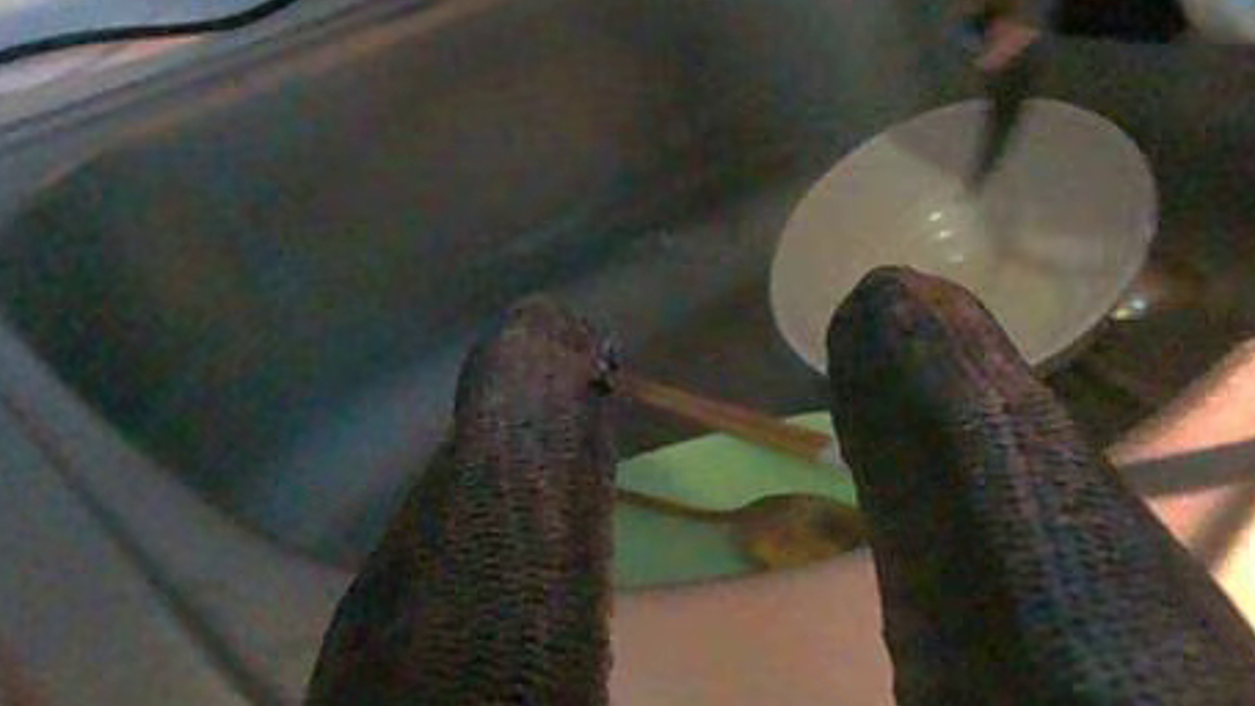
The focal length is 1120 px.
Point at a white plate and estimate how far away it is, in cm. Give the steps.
Position in the image: (1052, 244)
Endpoints: (783, 239), (1155, 230)
Size in pixels = √((1155 - 783)² + (239 - 230)²) = 372 px
Real size ≈ 15.7 cm
Depth = focal length × real size / size in pixels = 1120 × 15.7 / 372 = 47.3 cm
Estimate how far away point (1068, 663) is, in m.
0.059
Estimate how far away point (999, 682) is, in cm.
6.3
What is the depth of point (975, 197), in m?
0.477
